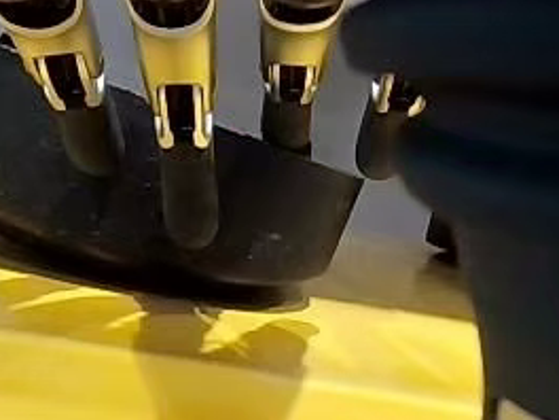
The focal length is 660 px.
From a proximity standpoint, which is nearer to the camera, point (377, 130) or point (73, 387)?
point (73, 387)

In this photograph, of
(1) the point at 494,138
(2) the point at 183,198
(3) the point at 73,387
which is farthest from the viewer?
(2) the point at 183,198

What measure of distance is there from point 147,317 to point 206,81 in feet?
0.186

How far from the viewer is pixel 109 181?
0.189m

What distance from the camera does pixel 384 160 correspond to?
0.199 m

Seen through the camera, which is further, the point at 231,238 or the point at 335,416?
the point at 231,238

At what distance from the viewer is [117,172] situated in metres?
0.189

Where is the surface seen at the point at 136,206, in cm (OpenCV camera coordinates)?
(-4.1, -0.1, 19.1)

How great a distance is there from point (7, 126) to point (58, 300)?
7.5 centimetres

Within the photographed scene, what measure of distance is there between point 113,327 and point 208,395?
2.4 centimetres

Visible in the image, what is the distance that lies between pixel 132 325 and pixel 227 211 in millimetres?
79

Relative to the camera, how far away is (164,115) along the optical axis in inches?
6.37

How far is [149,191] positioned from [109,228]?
16 millimetres

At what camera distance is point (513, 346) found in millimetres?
65

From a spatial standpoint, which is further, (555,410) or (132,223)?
(132,223)

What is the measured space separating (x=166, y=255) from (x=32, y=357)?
0.090 meters

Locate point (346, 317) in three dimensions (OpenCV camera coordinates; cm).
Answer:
(2.3, 3.7, 22.8)

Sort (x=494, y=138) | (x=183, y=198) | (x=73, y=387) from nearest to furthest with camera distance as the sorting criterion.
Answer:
(x=494, y=138) → (x=73, y=387) → (x=183, y=198)

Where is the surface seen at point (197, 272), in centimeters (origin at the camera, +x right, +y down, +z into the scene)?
(-2.5, 1.9, 19.9)

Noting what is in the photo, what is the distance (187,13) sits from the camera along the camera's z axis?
0.143 metres

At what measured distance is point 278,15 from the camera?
0.562 feet

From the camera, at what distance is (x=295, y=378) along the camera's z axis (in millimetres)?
117

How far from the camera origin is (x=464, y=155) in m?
0.062
